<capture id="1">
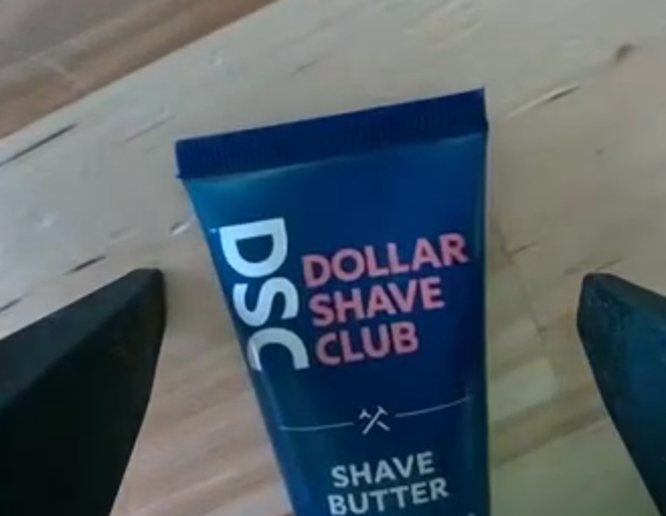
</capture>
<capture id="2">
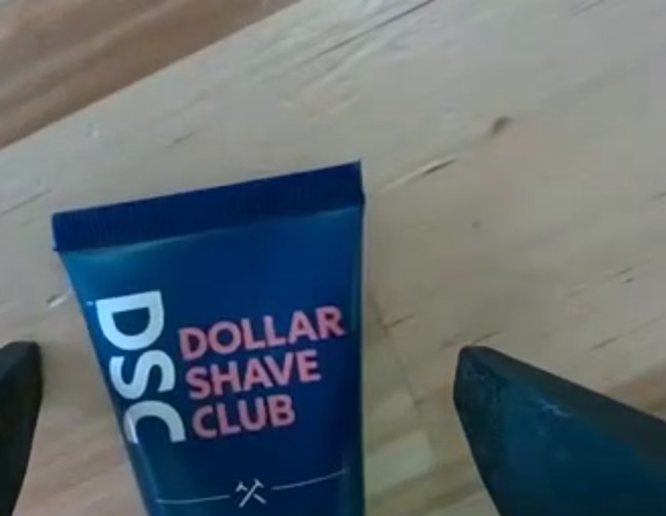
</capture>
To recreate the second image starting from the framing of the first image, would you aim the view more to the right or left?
right
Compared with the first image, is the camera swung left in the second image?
no
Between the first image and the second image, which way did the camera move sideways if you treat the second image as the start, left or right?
left
